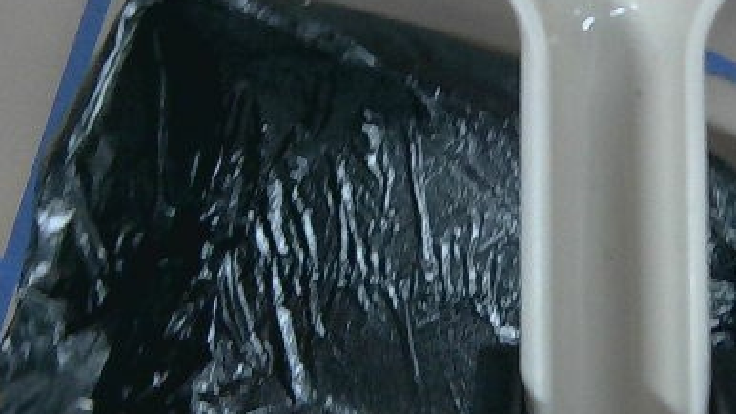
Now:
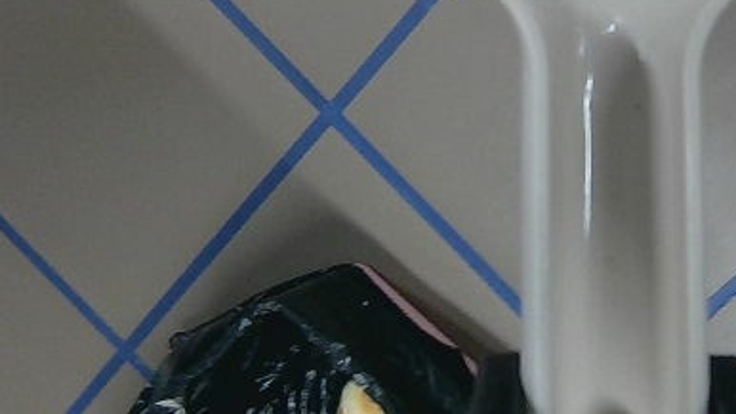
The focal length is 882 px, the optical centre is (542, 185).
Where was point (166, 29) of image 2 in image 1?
out of view
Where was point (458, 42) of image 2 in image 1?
out of view
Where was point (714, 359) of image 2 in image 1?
on the gripper
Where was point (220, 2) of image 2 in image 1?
out of view
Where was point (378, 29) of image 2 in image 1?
out of view
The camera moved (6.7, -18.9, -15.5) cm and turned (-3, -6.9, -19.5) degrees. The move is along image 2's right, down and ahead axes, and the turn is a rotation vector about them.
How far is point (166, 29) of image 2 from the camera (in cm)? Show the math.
Same point in image 1: out of view, so can't triangulate
Depth by eye ~ 54.6 cm
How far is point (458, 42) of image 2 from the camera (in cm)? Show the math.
Same point in image 1: out of view, so can't triangulate
Depth by eye ~ 50.4 cm
